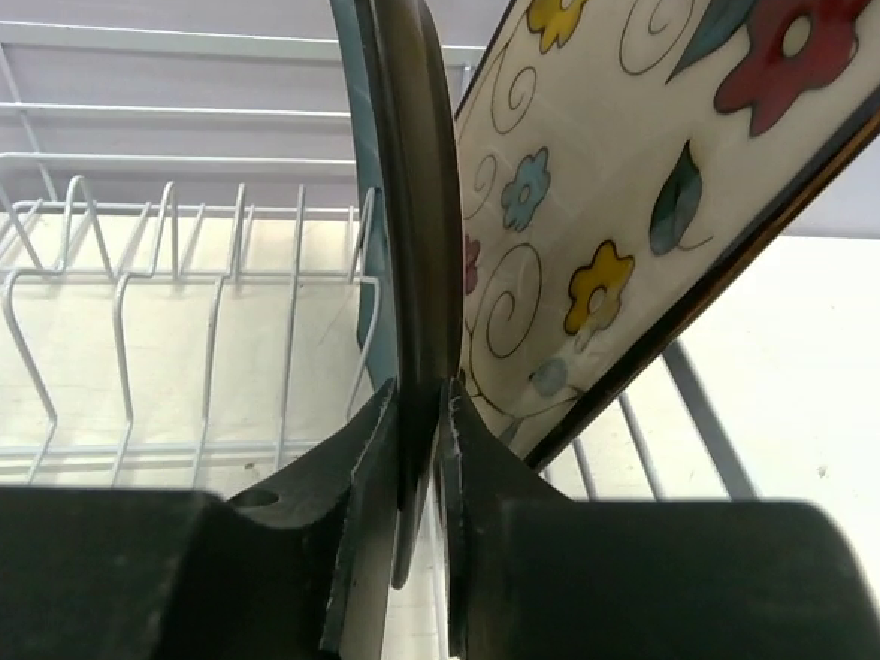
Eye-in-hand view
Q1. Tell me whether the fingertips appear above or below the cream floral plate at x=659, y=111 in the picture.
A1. below

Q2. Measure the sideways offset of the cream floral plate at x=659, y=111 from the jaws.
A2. 2.7 inches right

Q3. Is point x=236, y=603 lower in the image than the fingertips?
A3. yes

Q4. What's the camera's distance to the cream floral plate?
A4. 6.7 inches

